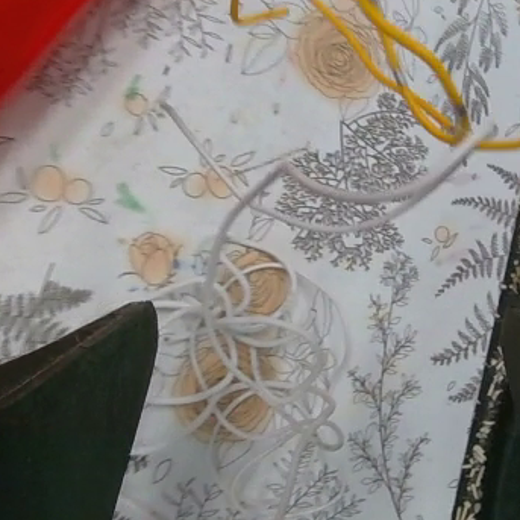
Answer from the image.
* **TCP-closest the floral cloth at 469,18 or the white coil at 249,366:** the white coil
